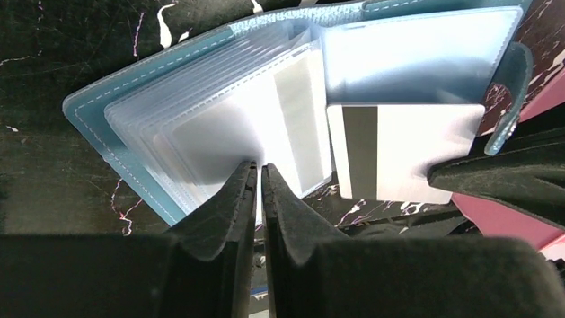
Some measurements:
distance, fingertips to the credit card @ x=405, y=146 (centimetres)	6.3
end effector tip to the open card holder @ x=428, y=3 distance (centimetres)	8.3
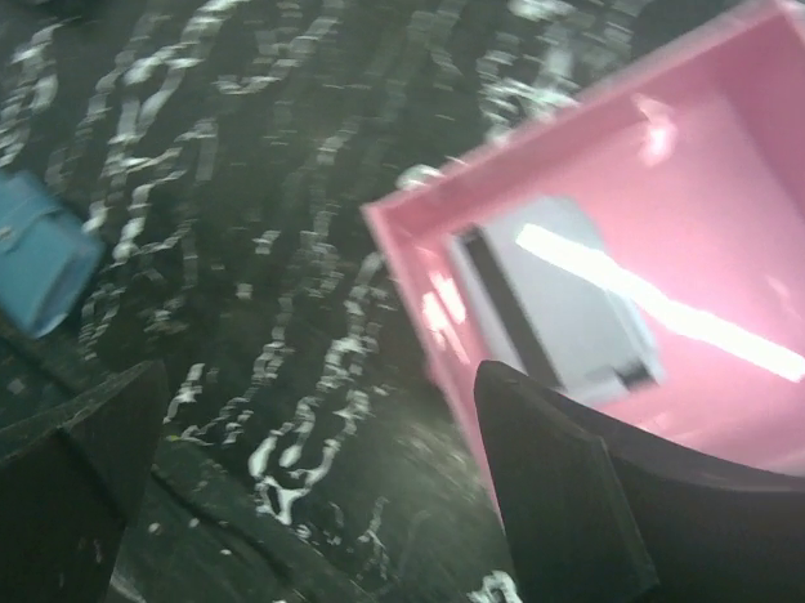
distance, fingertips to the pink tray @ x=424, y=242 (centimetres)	17.0
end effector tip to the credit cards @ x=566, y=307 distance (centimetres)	16.7
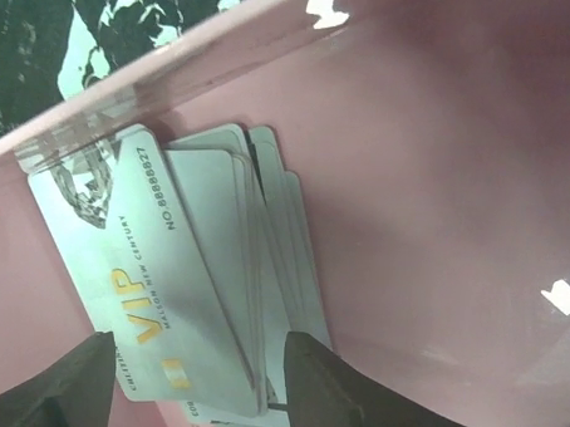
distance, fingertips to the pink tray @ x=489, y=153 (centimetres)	8.9
